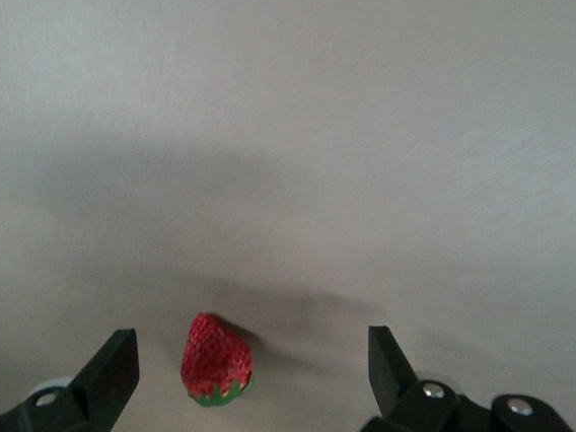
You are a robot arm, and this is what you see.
Q: How far must the fingertips go to be at the red strawberry near (217, 361)? Tell me briefly.
A: About 2.2 centimeters straight-line.
